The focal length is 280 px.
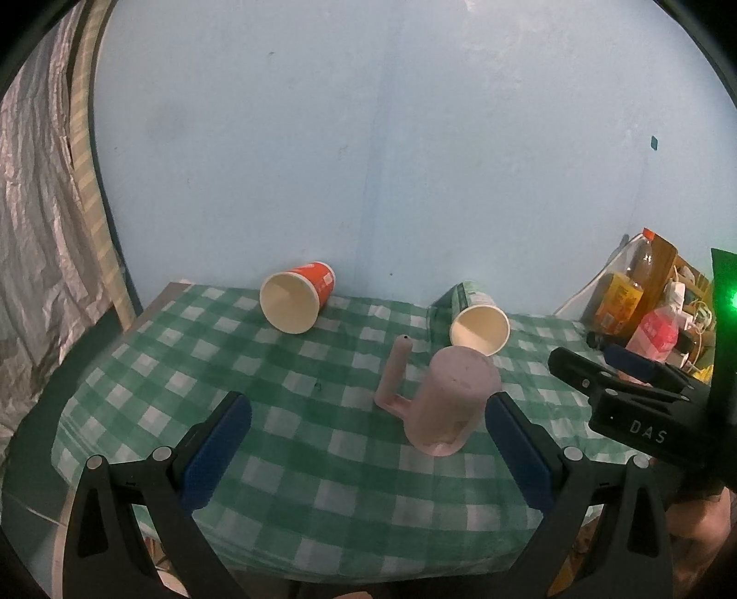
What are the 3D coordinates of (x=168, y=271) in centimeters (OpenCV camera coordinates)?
(-38.3, -7.5, 45.0)

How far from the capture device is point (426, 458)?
0.26 meters

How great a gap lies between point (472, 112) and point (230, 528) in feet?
1.85

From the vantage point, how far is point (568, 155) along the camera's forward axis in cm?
33.6

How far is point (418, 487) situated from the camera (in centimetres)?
22.7

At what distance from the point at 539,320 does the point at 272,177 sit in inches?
21.98

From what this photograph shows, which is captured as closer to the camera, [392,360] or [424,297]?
[392,360]

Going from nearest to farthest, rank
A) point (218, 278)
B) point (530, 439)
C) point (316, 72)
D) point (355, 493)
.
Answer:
point (530, 439)
point (355, 493)
point (316, 72)
point (218, 278)

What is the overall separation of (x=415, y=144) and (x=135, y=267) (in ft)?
1.89

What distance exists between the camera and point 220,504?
7.10 inches

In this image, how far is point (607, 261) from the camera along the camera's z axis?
44.5cm

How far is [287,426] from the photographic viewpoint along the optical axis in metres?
0.27

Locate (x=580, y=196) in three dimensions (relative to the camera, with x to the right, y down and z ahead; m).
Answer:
(0.390, -0.208, 0.375)

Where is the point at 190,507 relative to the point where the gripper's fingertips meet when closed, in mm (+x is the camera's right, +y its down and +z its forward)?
(-48, 20, -78)

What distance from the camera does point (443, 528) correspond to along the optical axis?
19.1 cm

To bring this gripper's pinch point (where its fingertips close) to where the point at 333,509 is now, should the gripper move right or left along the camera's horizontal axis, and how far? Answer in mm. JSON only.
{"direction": "left", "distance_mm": 28}

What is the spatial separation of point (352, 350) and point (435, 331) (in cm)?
14.1

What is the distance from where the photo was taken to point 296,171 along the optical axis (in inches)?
14.57

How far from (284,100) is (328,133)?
85 mm

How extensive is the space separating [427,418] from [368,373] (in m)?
0.12

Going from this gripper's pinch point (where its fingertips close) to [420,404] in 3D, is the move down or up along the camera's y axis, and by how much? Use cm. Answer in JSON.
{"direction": "down", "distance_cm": 5.1}

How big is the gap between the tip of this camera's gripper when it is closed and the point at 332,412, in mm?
180

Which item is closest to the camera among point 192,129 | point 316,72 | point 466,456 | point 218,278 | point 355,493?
point 355,493

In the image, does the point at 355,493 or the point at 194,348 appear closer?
the point at 355,493

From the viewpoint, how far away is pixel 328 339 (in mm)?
387

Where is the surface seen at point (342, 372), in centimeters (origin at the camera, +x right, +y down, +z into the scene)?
(-2.8, 7.6, 34.1)

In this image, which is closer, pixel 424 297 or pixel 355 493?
pixel 355 493
